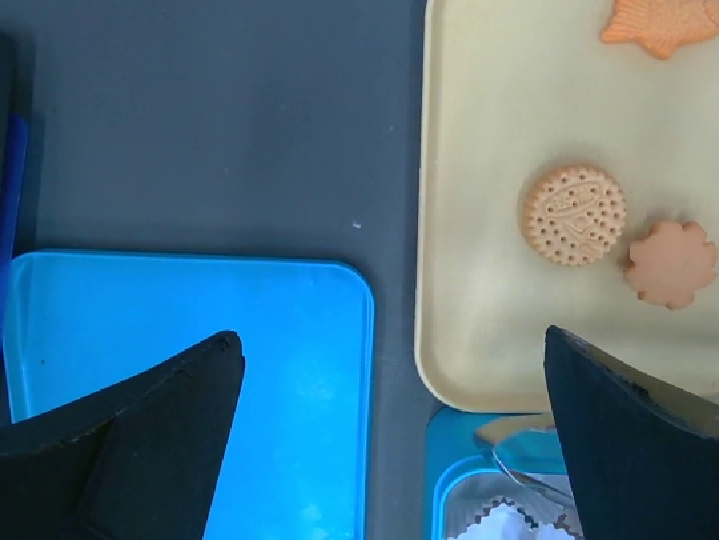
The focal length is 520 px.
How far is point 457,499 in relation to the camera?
0.265 meters

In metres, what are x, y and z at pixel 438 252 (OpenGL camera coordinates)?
(0.039, 0.009, -0.257)

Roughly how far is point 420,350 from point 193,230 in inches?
5.00

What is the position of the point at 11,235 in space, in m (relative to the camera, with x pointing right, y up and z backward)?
(-0.165, 0.016, -0.253)

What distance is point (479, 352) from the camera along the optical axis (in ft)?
0.876

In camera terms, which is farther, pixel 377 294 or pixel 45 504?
pixel 377 294

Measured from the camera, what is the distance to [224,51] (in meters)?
0.243

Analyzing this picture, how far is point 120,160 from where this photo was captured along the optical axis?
10.08 inches

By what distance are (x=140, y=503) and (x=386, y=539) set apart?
0.237 metres

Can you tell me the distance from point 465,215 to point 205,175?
12.7 cm

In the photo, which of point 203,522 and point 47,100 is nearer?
point 203,522

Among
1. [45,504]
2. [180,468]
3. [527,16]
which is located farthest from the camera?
[527,16]

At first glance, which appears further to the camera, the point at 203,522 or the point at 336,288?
the point at 336,288

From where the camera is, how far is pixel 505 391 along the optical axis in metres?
0.269

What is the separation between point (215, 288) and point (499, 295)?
144mm

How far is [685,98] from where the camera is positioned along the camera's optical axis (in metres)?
0.236

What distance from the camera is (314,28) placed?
0.239 metres

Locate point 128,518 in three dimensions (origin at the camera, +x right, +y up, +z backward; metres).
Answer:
(-0.039, -0.042, -0.089)

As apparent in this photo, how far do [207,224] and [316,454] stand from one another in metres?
0.135

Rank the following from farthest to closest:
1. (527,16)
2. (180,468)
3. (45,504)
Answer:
(527,16), (180,468), (45,504)

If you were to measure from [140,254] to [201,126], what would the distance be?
2.75 inches

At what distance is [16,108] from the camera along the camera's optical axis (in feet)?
0.829

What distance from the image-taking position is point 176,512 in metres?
0.107
